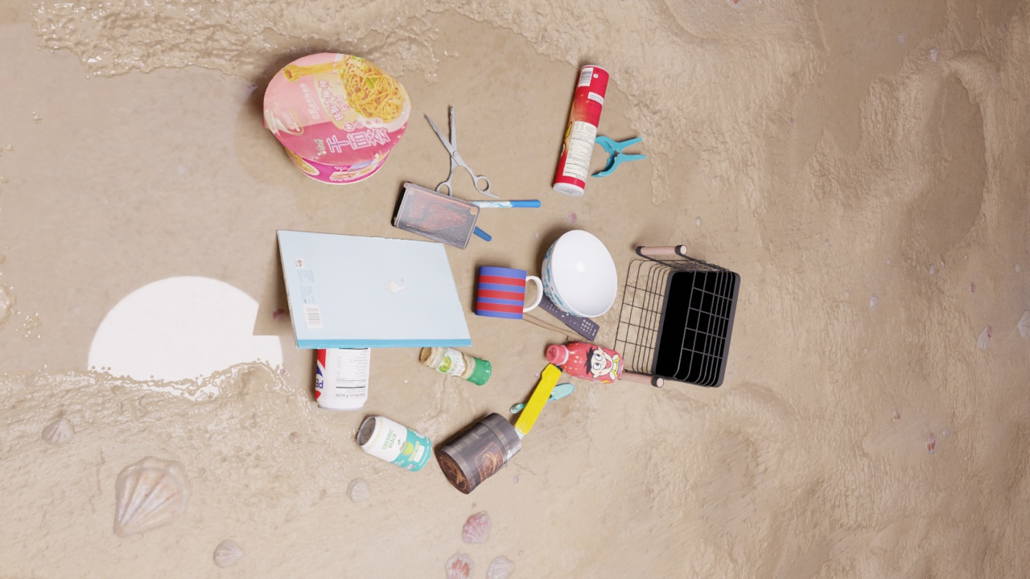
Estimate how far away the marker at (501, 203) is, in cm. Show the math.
Edges: (473, 204), (541, 204)
True span parallel to the image plane ≈ 10.9 cm
Span in the image = 541 − 473 = 68 px
Focal length ≈ 740 px
Depth = focal length × true span ÷ span in the image = 740 × 10.9 ÷ 68 = 118.6 cm
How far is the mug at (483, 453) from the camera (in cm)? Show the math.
Edges: (446, 478), (514, 426)
True span parallel to the image plane ≈ 13.2 cm
Span in the image = √((514 − 446)² + (478 − 426)²) = 86 px
Depth = focal length × true span ÷ span in the image = 740 × 13.2 ÷ 86 = 113.6 cm
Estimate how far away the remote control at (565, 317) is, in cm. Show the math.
Edges: (540, 300), (597, 334)
True span parallel to the image plane ≈ 11.2 cm
Span in the image = √((597 − 540)² + (334 − 300)²) = 66 px
Depth = focal length × true span ÷ span in the image = 740 × 11.2 ÷ 66 = 125.6 cm
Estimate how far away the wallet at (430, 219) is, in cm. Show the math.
Edges: (398, 203), (474, 228)
True span parallel to the image plane ≈ 12.0 cm
Span in the image = √((474 − 398)² + (228 − 203)²) = 80 px
Depth = focal length × true span ÷ span in the image = 740 × 12.0 ÷ 80 = 111.0 cm
